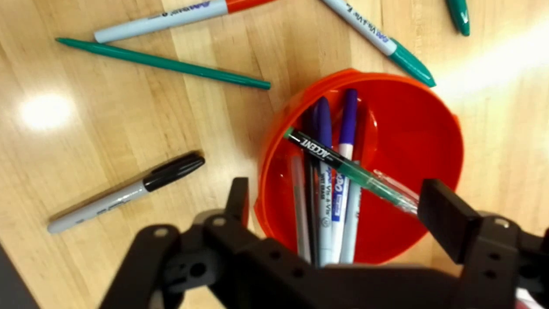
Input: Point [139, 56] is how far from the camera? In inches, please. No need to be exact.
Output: Roughly 9 in.
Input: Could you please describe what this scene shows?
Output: A black gripper is positioned over a light wooden surface, near a round red-orange container holding several pens and markers. More pens and markers lie scattered on the wood around it.
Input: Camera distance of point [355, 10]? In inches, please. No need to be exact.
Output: Roughly 9 in.
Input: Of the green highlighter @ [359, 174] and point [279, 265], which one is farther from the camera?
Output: The green highlighter @ [359, 174].
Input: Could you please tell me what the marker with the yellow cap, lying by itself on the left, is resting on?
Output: The marker lying by itself on the left actually has a black cap, and it is resting on the wooden surface.
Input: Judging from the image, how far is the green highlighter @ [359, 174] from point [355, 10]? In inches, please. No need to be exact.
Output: Roughly 5 in.
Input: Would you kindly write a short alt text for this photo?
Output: A black gripper reaches over a red-orange container of pens and markers on a wooden surface.
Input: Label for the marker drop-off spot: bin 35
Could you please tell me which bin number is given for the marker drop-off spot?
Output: The marker drop-off spot is labelled bin 35.
